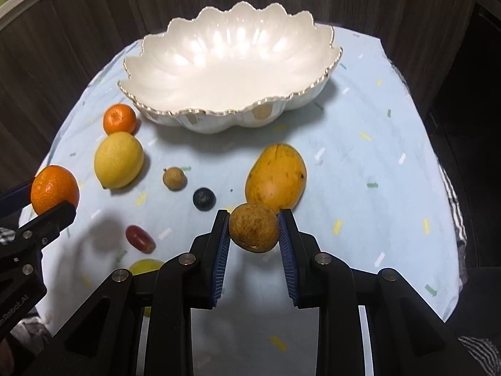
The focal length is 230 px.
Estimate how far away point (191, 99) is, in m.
0.285
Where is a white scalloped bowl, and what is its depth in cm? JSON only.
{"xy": [241, 66], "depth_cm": 32.3}
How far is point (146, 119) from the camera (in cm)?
27.8
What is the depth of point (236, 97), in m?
0.280
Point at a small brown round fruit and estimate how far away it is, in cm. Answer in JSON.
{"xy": [253, 226], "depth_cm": 10.4}
